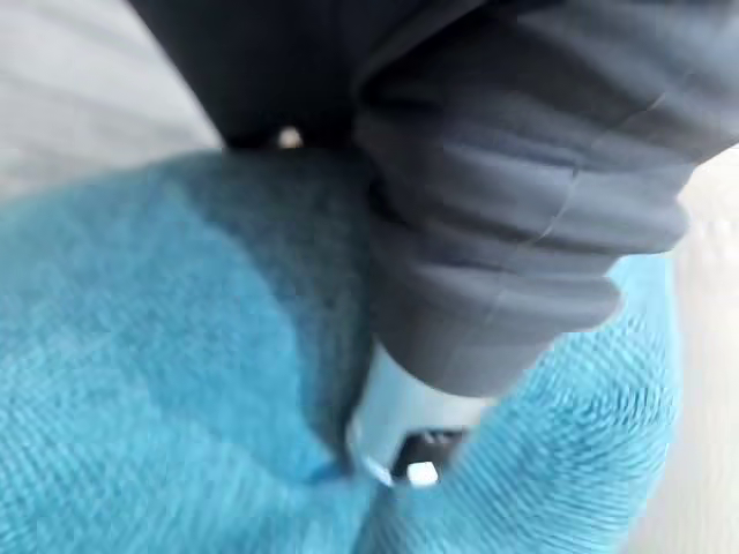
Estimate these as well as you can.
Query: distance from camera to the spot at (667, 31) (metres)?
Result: about 0.072 m
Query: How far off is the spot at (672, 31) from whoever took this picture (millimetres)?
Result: about 72 mm
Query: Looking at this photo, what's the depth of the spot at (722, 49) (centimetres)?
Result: about 7.4 cm
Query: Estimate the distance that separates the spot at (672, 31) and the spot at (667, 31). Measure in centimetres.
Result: about 0.1 cm
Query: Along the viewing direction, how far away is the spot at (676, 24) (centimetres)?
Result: about 7.1 cm
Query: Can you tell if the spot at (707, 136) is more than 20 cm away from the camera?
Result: no
